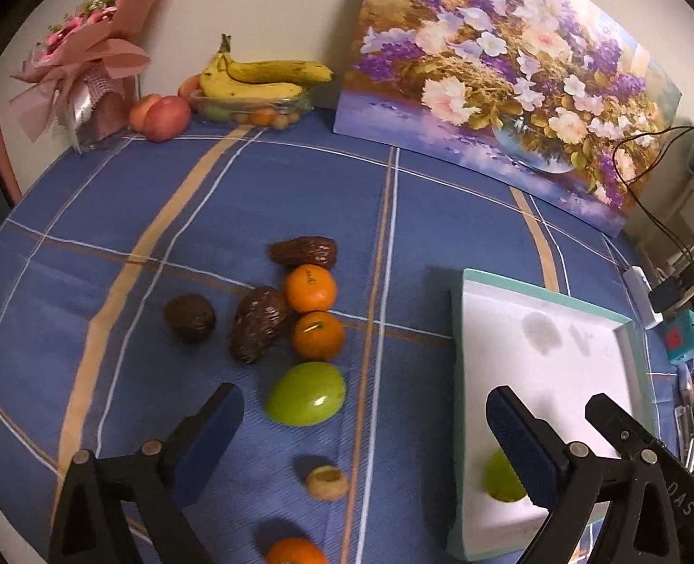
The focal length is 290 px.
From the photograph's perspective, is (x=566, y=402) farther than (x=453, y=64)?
No

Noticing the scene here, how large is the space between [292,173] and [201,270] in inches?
6.29

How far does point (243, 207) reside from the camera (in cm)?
28.1

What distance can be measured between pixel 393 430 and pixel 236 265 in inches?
7.21

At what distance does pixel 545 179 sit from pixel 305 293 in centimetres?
44.4

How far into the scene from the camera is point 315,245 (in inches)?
9.15

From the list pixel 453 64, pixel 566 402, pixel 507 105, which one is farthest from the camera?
pixel 507 105

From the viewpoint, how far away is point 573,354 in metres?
0.239

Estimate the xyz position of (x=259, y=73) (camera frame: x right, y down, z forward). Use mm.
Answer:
(-137, -319, 347)

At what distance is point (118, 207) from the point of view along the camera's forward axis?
0.262m

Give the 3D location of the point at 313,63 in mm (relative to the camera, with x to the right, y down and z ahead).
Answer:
(-53, -321, 339)

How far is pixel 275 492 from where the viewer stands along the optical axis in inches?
5.78

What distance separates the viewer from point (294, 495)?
14.8 centimetres

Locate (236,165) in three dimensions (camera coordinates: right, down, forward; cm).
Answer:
(-13.7, -14.4, 32.1)

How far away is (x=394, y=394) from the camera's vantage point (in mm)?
199

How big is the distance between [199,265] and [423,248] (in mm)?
214

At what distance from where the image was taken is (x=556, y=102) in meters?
0.297

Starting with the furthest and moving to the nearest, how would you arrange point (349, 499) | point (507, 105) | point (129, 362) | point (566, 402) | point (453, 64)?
point (507, 105), point (453, 64), point (566, 402), point (129, 362), point (349, 499)

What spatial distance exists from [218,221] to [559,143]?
50.1cm

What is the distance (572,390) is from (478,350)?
0.125 m

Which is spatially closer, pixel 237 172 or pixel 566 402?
pixel 566 402

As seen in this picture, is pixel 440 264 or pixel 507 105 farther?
pixel 507 105

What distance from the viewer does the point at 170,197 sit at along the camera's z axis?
0.278 metres
